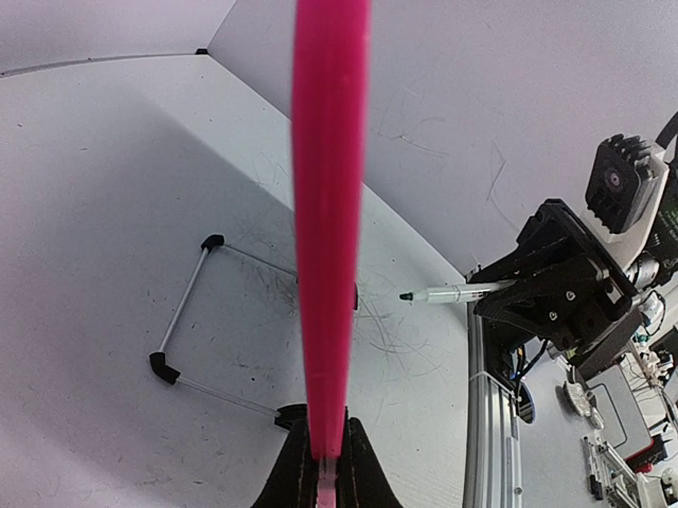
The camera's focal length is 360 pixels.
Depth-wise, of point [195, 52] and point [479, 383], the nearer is point [479, 383].
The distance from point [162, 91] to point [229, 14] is 0.329 m.
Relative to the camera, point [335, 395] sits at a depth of 0.054 m.
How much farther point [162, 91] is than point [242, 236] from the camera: 0.081 m.
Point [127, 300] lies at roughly 0.241 m from the camera.
